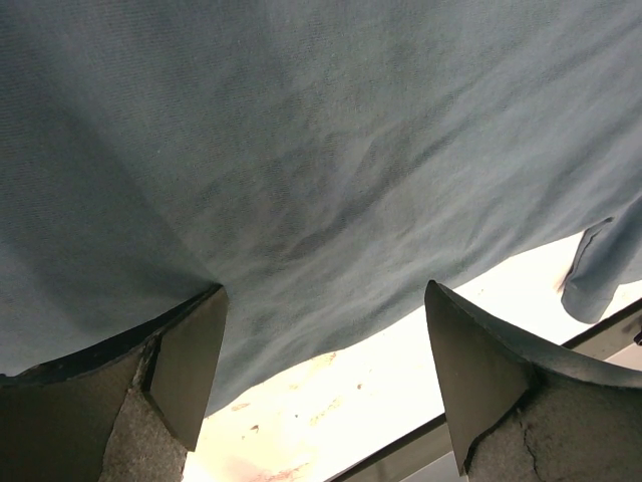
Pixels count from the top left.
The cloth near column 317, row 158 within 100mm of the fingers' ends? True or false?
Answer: true
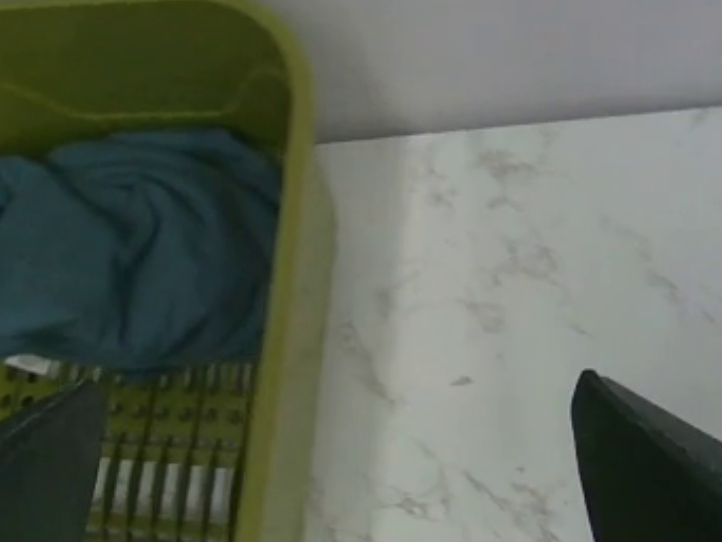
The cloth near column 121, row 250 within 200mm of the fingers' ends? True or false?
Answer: false
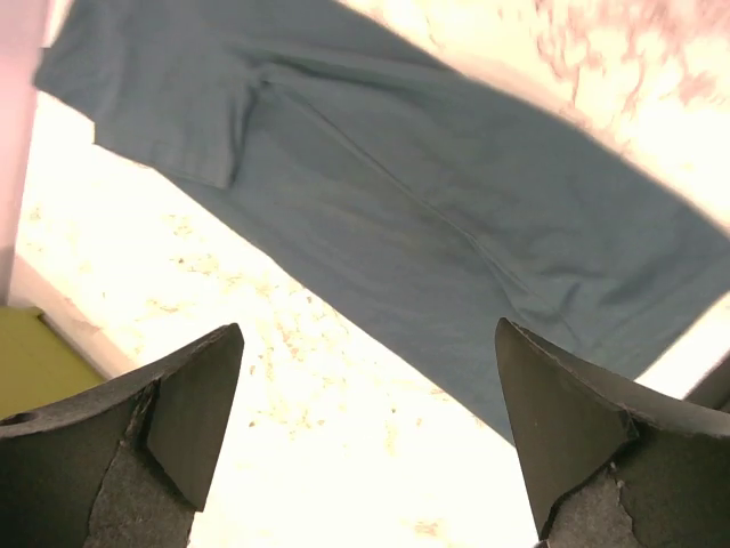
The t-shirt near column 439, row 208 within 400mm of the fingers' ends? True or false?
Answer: true
